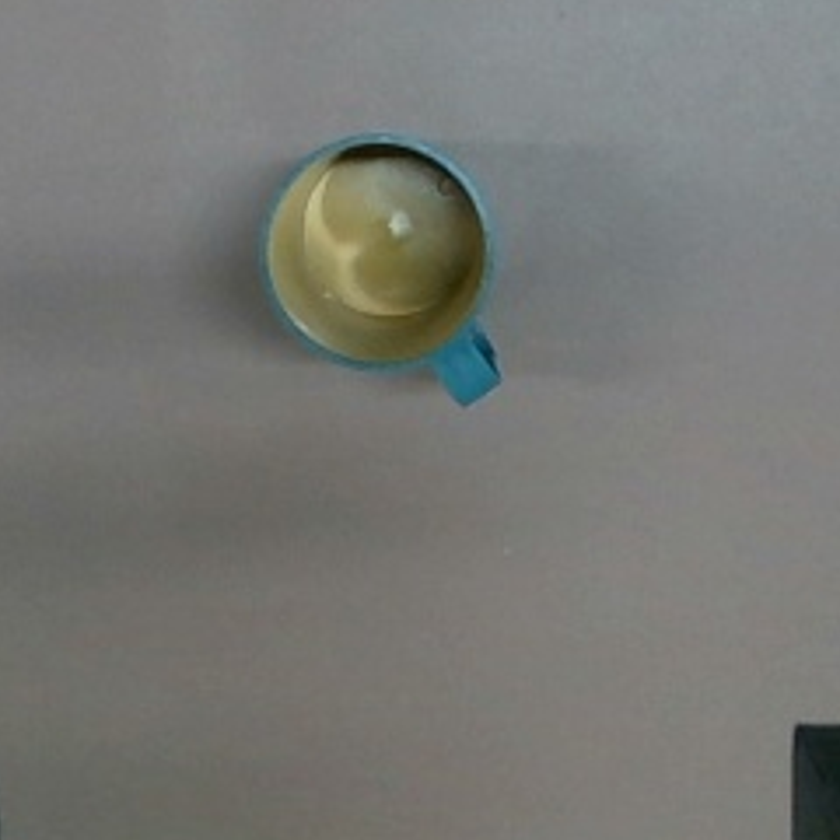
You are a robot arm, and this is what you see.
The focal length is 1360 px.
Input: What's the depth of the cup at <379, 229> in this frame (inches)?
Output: 22.2 in
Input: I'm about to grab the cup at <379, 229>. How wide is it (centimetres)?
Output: 9.1 cm
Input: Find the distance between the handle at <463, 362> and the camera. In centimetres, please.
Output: 53.1 cm
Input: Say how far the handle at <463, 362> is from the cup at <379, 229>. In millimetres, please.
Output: 71 mm
